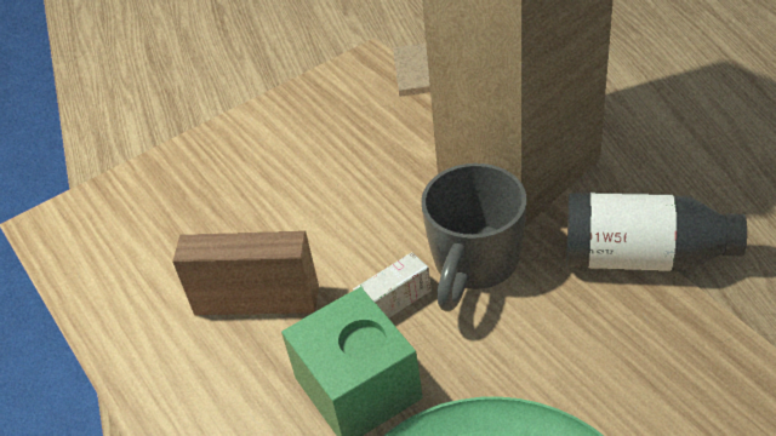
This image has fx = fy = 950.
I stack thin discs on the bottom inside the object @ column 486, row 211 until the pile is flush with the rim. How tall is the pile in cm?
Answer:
5.9
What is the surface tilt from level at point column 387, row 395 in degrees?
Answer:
90
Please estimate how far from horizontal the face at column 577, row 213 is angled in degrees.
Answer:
17
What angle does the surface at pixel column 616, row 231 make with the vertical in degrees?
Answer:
46
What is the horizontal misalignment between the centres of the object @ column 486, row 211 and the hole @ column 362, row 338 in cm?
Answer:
13.4
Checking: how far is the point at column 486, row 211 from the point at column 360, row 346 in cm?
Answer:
16.9
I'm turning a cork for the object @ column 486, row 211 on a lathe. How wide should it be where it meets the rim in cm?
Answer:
6.8
